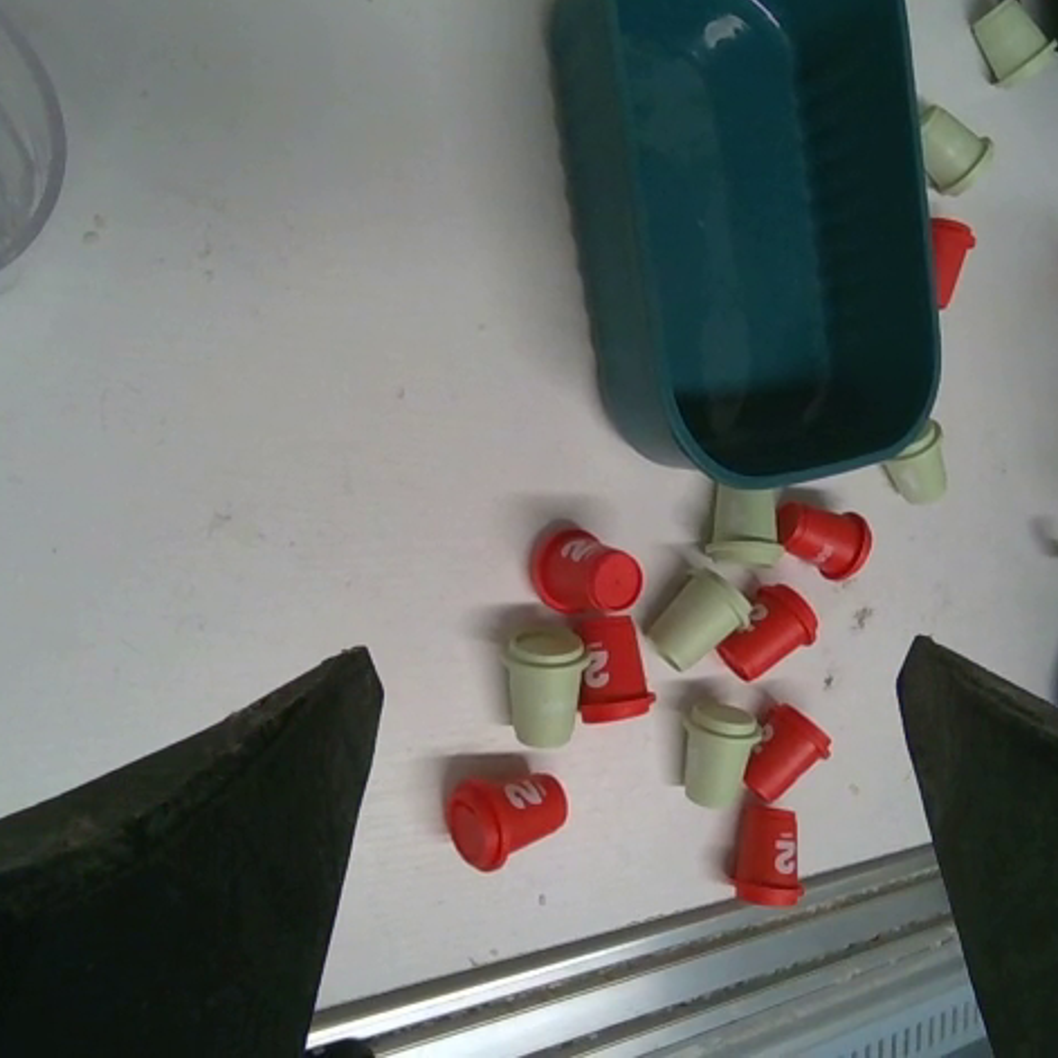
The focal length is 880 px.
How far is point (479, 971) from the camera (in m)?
0.380
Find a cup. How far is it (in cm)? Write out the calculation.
Position in the image: (495, 816)
Endpoints: (448, 827), (564, 819)
Apparent span = √((564 - 448)² + (827 - 819)²) = 116 px
True span ≈ 4.8 cm
Distance from the camera = focal length · true span / apparent span = 880 · 4.8 / 116 = 36.4 cm
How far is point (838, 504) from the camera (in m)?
0.474
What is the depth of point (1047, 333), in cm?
57.2
